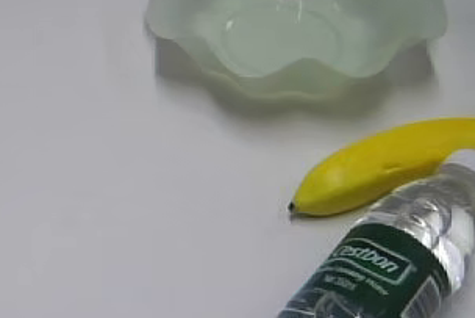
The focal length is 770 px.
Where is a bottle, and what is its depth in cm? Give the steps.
Position in the image: (361, 312)
Opposite edges: (351, 228), (440, 304)
Apparent span = √((440 − 351)² + (304 − 228)²) = 117 px
True span ≈ 5.6 cm
Distance = focal length × true span / apparent span = 770 × 5.6 / 117 = 36.9 cm
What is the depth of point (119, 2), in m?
0.62
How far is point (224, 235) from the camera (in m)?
0.45
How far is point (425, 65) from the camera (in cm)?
56.5
